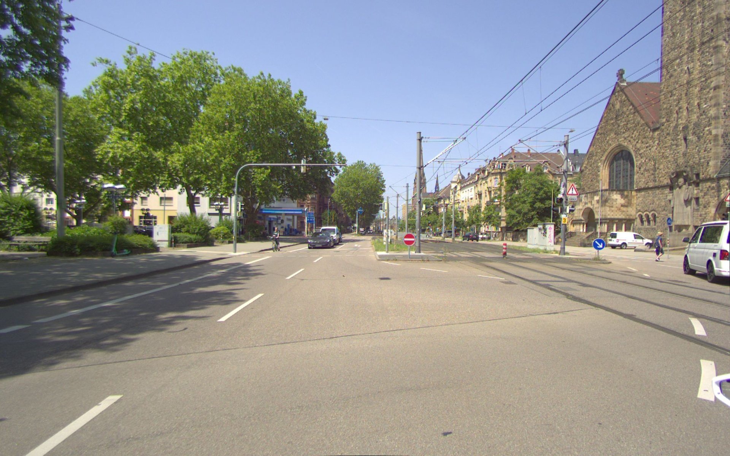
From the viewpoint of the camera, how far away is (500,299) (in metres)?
8.07

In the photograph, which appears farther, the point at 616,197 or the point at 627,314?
the point at 616,197

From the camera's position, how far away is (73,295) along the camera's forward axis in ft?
29.3

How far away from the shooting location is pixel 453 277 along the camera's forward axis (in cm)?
1156

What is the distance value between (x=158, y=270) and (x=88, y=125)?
4314cm

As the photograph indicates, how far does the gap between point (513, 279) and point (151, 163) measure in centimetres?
4530

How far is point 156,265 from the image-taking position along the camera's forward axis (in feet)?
47.2

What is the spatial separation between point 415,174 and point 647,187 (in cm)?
3512

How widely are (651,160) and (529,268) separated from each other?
130 ft

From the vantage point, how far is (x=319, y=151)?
4961 cm

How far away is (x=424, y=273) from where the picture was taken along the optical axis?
41.4 ft

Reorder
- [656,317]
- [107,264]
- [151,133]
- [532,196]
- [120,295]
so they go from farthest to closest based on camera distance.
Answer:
[532,196], [151,133], [107,264], [120,295], [656,317]

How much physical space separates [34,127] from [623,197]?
69.6m

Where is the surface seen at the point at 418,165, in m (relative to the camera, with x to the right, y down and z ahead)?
(3.25, -4.04, 24.06)

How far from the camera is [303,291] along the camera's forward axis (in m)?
9.17

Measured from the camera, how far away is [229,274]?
41.2ft

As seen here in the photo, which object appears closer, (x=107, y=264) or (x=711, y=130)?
(x=107, y=264)

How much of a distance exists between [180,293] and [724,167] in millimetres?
45513

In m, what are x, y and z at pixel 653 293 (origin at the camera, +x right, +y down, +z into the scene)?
(6.83, 1.44, 8.96)

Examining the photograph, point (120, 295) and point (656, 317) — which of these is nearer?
point (656, 317)

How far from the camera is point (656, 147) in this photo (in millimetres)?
42010

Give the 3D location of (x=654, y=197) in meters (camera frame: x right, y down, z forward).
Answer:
(32.33, -3.59, 42.27)

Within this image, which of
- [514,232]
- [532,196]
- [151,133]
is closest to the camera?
[151,133]
